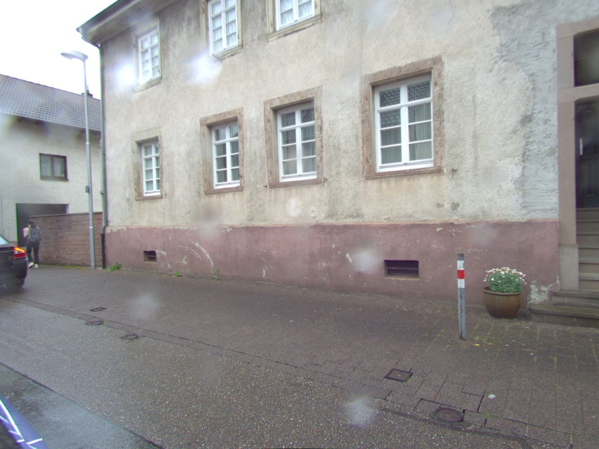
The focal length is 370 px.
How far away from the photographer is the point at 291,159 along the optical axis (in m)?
7.46

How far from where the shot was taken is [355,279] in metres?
6.44

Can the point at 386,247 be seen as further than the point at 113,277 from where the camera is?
No

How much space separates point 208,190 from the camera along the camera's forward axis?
338 inches

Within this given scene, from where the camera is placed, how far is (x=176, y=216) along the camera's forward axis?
366 inches

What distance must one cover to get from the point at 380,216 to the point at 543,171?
2347 millimetres

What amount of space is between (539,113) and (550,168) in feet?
2.34

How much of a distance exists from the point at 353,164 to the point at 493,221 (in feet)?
7.83

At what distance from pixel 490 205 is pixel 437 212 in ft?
2.44

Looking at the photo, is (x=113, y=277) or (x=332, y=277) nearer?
(x=332, y=277)

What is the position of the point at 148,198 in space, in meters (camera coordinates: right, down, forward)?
(-4.00, -0.68, 9.93)

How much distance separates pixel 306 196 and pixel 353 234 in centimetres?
123

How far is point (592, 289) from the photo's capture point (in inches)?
188

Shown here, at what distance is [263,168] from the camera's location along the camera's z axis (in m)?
7.66

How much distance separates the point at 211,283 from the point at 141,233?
305 centimetres

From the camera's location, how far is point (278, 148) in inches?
299

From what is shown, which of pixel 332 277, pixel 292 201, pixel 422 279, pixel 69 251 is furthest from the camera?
pixel 69 251

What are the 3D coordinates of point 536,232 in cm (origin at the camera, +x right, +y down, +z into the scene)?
(314, 11, 494)

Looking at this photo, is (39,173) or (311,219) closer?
(311,219)

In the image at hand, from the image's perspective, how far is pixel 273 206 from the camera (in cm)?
752

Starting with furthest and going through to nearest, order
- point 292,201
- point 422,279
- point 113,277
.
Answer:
point 113,277 > point 292,201 > point 422,279

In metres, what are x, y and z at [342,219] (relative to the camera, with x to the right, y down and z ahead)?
(0.77, -0.09, 6.63)

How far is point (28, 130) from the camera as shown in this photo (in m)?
18.8
